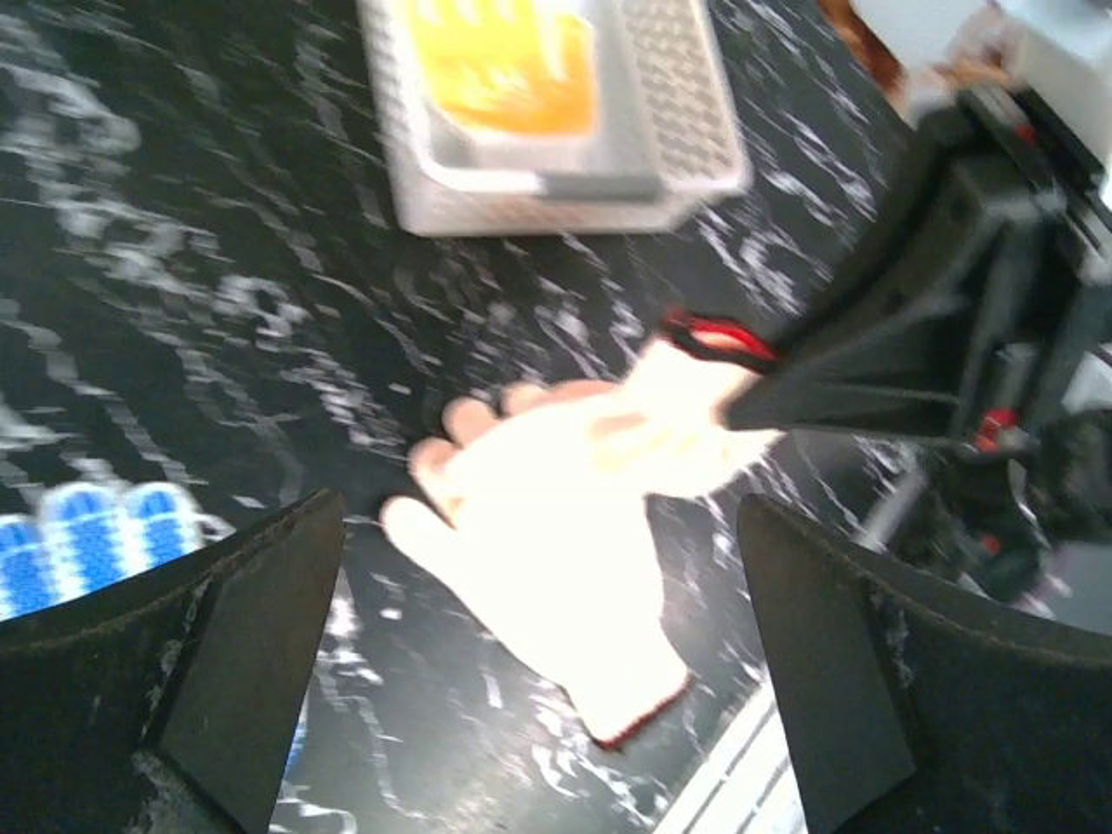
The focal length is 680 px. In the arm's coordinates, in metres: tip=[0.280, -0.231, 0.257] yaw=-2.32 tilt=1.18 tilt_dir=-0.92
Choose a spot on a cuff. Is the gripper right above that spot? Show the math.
Cuff: pixel (619, 690)
Going straight down, the gripper lands at: (369, 572)
Gap right in the picture ≈ 0.147 m
Gap up in the picture ≈ -0.064 m
Picture right, in the arm's axes = (cos(yaw), sin(yaw)) = (cos(-2.32), sin(-2.32)) = (-0.681, -0.732)
Picture up, in the arm's axes = (-sin(yaw), cos(yaw)) = (0.732, -0.681)
Move = gap right × picture right + gap up × picture up = 0.147 × (-0.681, -0.732) + (-0.064) × (0.732, -0.681) = (-0.147, -0.064) m
Goal = tip + move = (0.280, -0.231) + (-0.147, -0.064) = (0.133, -0.295) m
Length of the move = √((-0.147)² + (-0.064)²) = 0.160 m
Lined up (within 0.02 m)? 0.160 ≥ 0.02, so no
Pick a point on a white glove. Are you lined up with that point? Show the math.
White glove: pixel (542, 546)
Going straight down, the gripper lands at: (369, 572)
Gap right in the picture ≈ 0.099 m
Gap up in the picture ≈ 0.018 m
Picture right, in the arm's axes = (cos(yaw), sin(yaw)) = (cos(-2.32), sin(-2.32)) = (-0.681, -0.732)
Picture up, in the arm's axes = (-sin(yaw), cos(yaw)) = (0.732, -0.681)
Move = gap right × picture right + gap up × picture up = 0.099 × (-0.681, -0.732) + 0.018 × (0.732, -0.681) = (-0.054, -0.085) m
Goal = tip + move = (0.280, -0.231) + (-0.054, -0.085) = (0.226, -0.316) m
Length of the move = √((-0.054)² + (-0.085)²) = 0.101 m
Lined up (within 0.02 m)? 0.101 ≥ 0.02, so no
